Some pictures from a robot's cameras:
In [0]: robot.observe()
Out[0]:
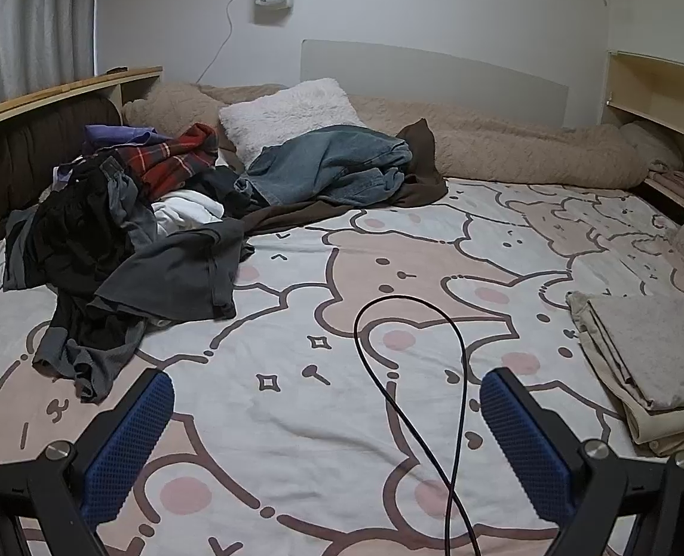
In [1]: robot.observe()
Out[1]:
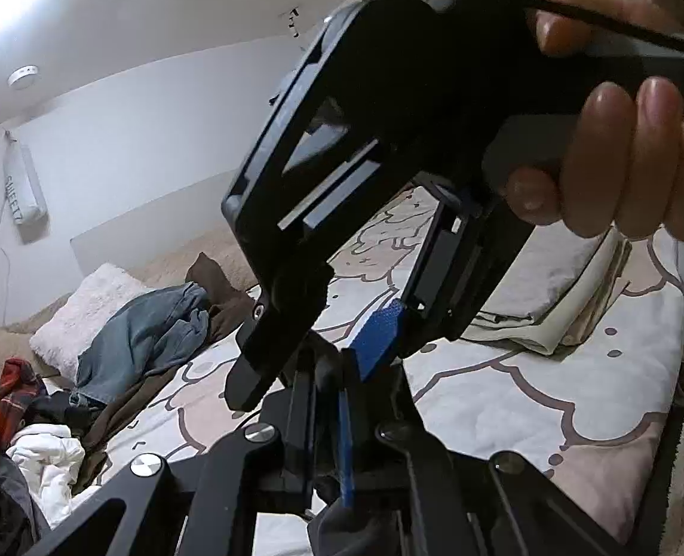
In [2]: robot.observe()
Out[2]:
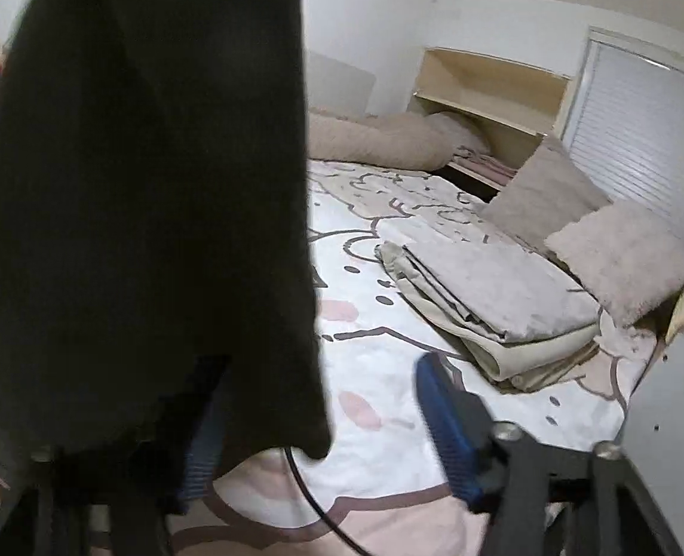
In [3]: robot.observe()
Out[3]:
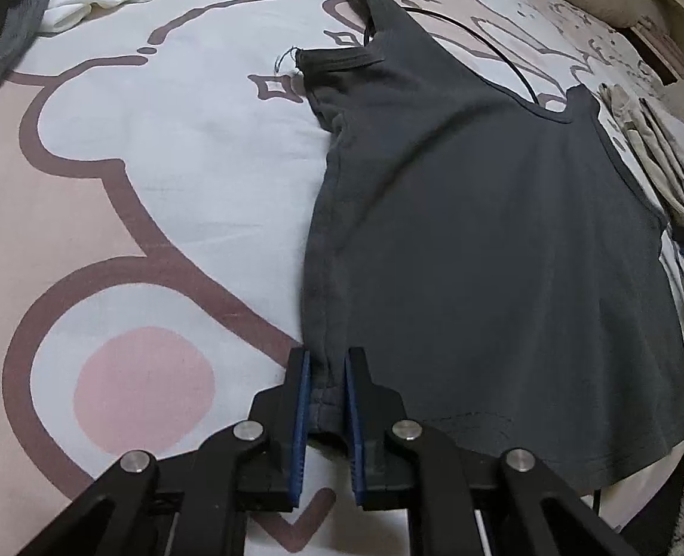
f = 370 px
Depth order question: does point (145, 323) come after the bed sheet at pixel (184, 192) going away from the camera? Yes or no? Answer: no
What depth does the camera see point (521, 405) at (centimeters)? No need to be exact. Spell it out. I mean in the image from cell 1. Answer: thirty-four centimetres
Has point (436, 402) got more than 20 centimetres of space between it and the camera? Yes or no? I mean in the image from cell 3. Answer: no
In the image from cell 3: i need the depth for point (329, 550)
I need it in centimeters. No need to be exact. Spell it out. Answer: nine centimetres
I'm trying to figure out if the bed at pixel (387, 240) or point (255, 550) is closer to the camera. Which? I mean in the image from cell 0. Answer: point (255, 550)
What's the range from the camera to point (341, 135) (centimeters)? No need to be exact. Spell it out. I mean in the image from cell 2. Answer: one hundred twenty-three centimetres
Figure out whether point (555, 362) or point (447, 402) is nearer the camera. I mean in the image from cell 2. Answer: point (447, 402)
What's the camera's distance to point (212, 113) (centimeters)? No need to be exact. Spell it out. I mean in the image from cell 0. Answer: ninety-six centimetres
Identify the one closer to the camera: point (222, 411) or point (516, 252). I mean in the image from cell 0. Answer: point (222, 411)
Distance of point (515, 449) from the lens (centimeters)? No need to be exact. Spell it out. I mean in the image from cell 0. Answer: nine centimetres
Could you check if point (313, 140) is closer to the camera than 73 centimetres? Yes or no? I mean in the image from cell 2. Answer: no
